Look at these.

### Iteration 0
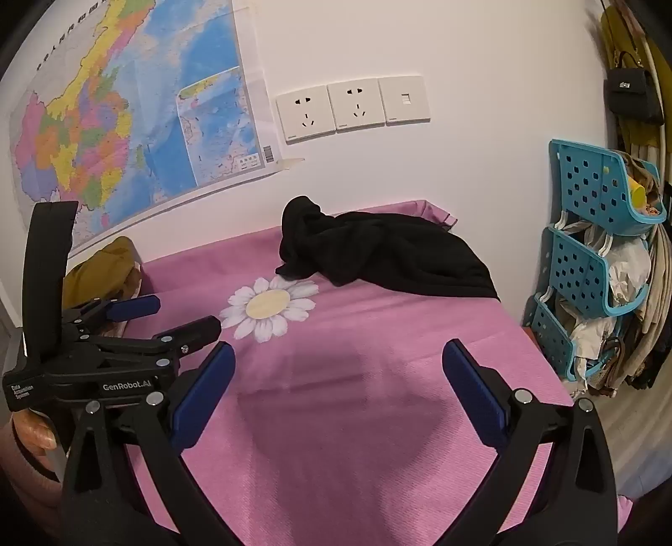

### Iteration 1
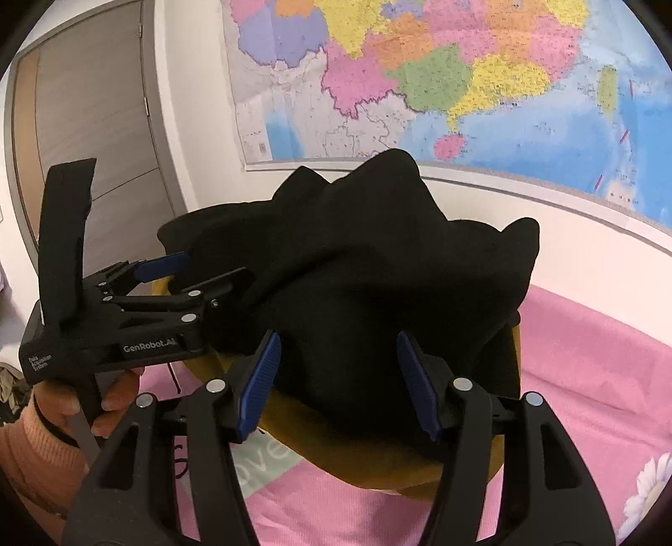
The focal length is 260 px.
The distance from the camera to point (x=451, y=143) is 22 cm.
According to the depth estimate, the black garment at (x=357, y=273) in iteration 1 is 12 cm from the camera.
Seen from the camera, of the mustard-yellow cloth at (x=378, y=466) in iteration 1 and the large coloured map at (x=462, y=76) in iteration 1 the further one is the large coloured map.
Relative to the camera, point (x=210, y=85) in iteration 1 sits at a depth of 49 cm.
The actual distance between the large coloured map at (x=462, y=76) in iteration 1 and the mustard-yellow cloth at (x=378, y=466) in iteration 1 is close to 30 cm.
